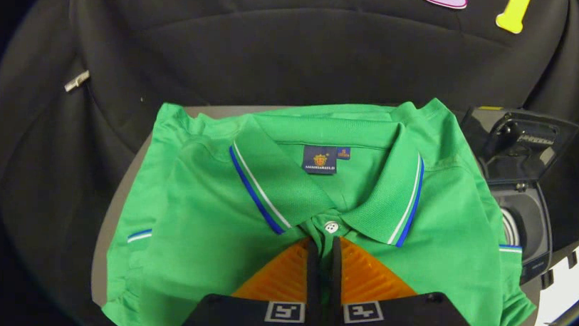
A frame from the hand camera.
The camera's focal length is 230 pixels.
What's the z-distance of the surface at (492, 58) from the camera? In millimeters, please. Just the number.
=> 481
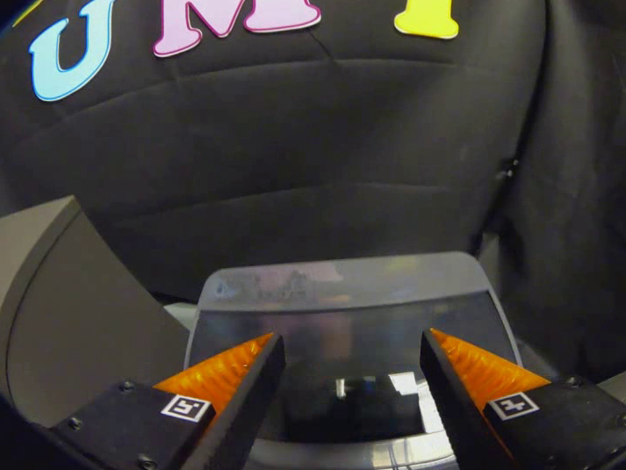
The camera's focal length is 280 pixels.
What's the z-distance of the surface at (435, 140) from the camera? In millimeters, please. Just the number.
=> 632
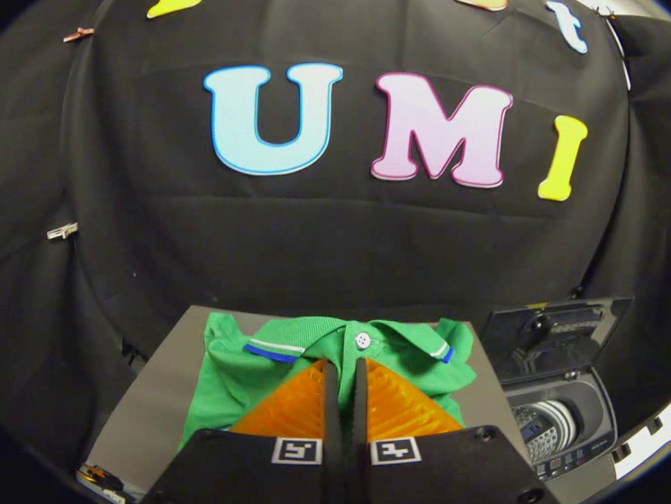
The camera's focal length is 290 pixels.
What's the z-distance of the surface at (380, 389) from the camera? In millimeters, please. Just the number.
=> 108
